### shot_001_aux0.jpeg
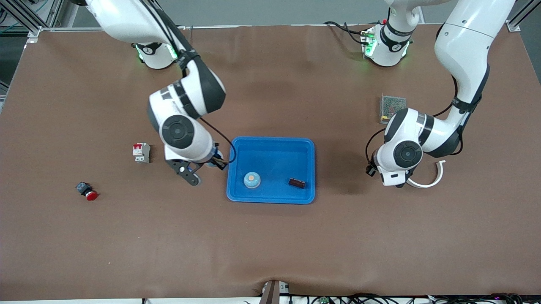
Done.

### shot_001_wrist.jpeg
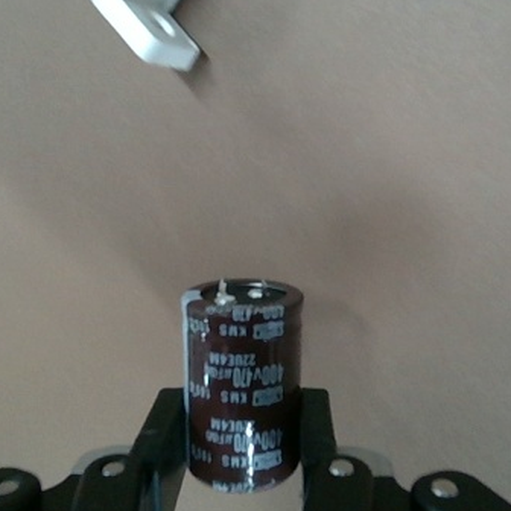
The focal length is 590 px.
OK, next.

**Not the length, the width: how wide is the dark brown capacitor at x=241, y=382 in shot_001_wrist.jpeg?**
around 2.7cm

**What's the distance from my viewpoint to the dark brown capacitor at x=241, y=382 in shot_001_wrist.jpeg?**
around 13.5cm

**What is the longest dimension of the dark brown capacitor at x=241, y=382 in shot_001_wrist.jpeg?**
around 5.0cm

